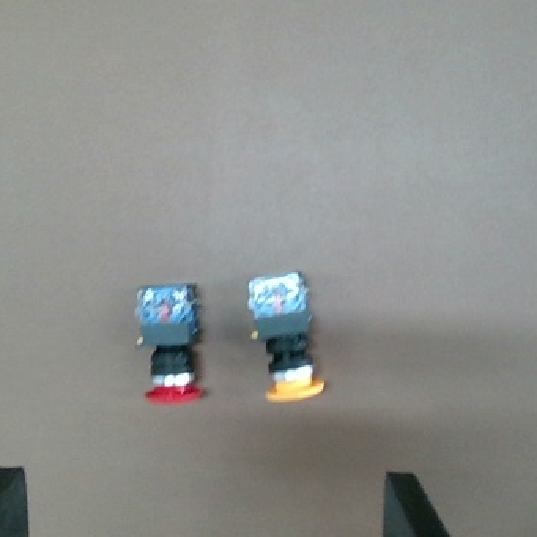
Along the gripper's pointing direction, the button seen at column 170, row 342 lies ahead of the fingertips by 23.4 cm.
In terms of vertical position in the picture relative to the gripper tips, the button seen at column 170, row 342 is further up.
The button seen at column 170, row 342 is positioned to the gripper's left.
